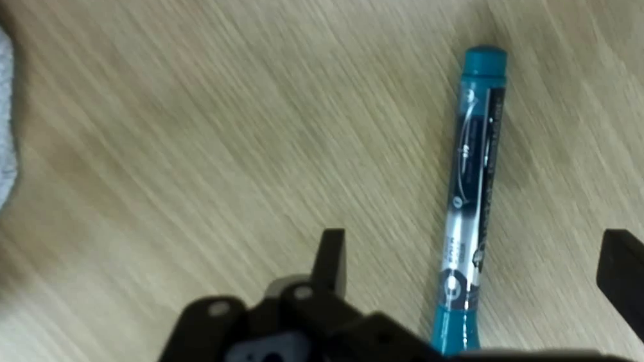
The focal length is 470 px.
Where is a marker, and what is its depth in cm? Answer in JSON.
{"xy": [454, 338], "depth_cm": 19.3}
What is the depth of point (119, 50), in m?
0.163
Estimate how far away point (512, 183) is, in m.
0.181
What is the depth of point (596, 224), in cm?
18.6
